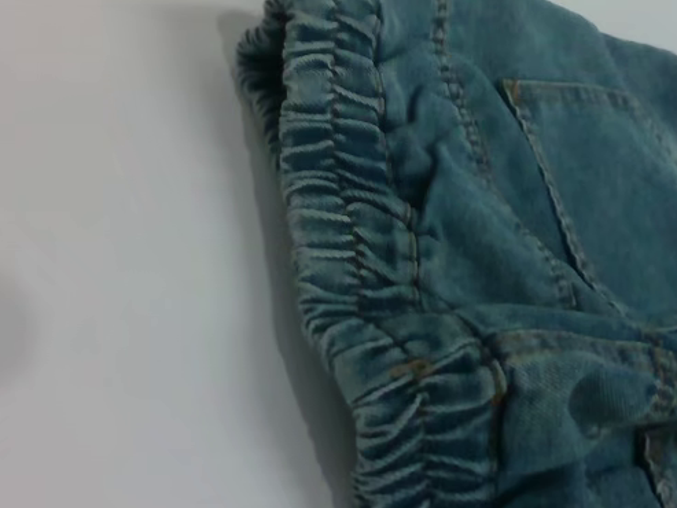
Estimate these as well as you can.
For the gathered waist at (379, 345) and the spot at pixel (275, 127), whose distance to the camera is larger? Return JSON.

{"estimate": "spot at pixel (275, 127)"}

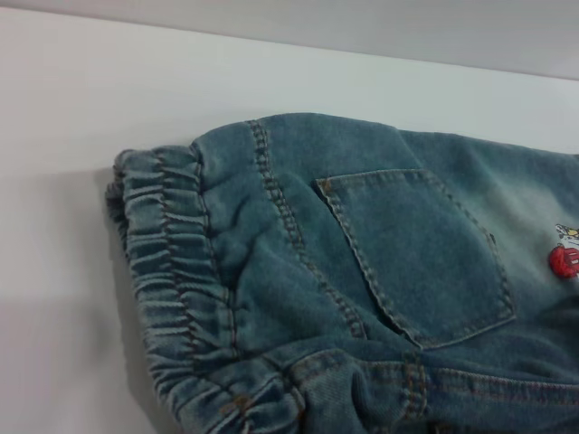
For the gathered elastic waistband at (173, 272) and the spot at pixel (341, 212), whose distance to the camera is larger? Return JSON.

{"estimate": "spot at pixel (341, 212)"}

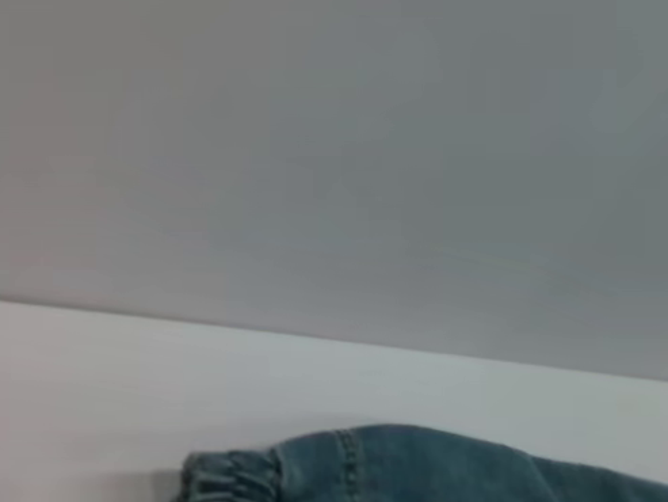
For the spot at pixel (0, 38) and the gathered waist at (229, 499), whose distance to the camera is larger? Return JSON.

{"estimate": "gathered waist at (229, 499)"}

